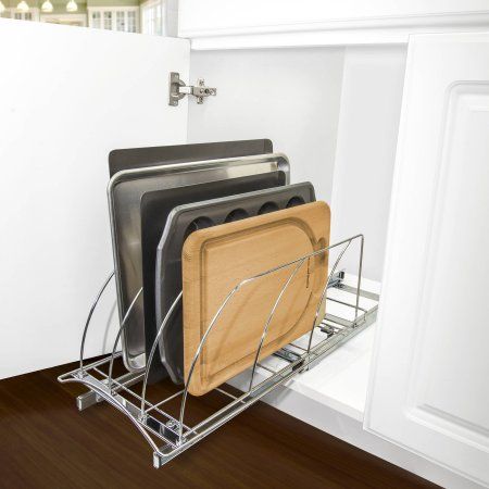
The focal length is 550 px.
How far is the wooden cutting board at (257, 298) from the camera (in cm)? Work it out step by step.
Edges: (325, 202), (191, 394)
Real span ≈ 28.6 cm
Span in pixels = √((325 - 191)² + (394 - 202)²) = 234 px
Depth = focal length · real span / span in pixels = 550 · 28.6 / 234 = 67.2 cm
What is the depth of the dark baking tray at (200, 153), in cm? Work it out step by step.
Edges: (108, 164), (270, 140)
Real span ≈ 22.6 cm
Span in pixels = √((270 - 108)² + (164 - 140)²) = 164 px
Depth = focal length · real span / span in pixels = 550 · 22.6 / 164 = 75.8 cm
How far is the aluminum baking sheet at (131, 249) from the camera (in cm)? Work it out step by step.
Edges: (143, 165), (143, 368)
Real span ≈ 25.7 cm
Span in pixels = 368 - 165 = 203 px
Depth = focal length · real span / span in pixels = 550 · 25.7 / 203 = 69.6 cm
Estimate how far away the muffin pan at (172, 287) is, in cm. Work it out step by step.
Edges: (310, 182), (169, 376)
Real span ≈ 28.0 cm
Span in pixels = √((310 - 169)² + (376 - 182)²) = 240 px
Depth = focal length · real span / span in pixels = 550 · 28.0 / 240 = 64.2 cm
